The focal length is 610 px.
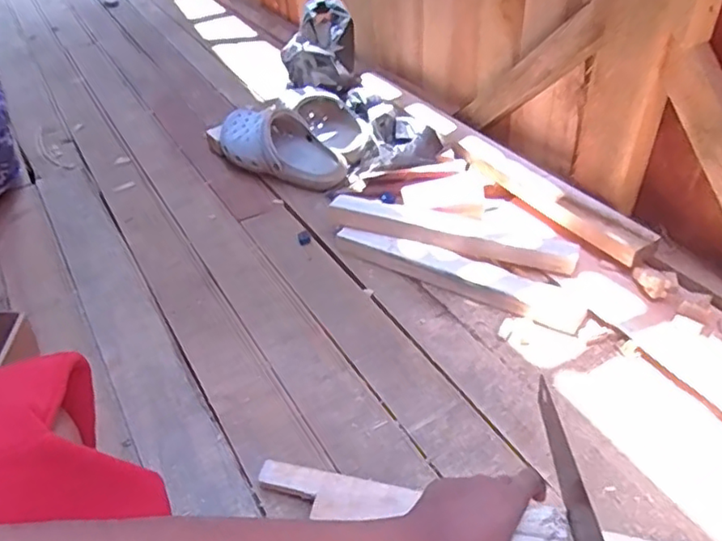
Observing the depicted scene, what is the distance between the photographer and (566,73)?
0.918 meters

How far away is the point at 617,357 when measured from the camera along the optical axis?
0.743 meters

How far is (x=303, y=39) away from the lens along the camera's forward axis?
1224mm

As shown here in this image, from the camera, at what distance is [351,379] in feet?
2.435

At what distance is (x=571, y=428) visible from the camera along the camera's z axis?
26.38 inches

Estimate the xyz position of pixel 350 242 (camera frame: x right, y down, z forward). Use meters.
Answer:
(-0.016, -0.043, 0.919)

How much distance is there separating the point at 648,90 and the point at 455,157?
334mm

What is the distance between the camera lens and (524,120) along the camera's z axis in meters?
1.041

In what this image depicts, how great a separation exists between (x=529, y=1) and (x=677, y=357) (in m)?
0.578

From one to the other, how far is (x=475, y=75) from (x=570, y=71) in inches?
9.68

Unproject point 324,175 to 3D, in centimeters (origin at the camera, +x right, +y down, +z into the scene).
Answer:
(-6.4, -16.6, 106.0)

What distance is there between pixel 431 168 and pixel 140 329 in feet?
1.721

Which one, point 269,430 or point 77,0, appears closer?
point 269,430

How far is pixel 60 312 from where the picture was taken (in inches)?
34.08

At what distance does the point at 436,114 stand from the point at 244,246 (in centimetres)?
43.9

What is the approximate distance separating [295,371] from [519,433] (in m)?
0.276

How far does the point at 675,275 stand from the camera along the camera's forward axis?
81.9 cm

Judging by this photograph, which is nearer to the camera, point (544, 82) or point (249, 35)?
point (544, 82)

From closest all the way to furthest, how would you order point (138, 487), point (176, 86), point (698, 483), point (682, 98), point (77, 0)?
point (138, 487), point (698, 483), point (682, 98), point (176, 86), point (77, 0)

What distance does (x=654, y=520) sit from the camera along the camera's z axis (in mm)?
589

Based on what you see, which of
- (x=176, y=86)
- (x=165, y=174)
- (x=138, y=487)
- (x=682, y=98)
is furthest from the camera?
(x=176, y=86)

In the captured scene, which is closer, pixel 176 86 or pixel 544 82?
pixel 544 82

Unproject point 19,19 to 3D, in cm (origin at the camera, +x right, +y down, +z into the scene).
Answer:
(-102.0, -74.7, 181.2)
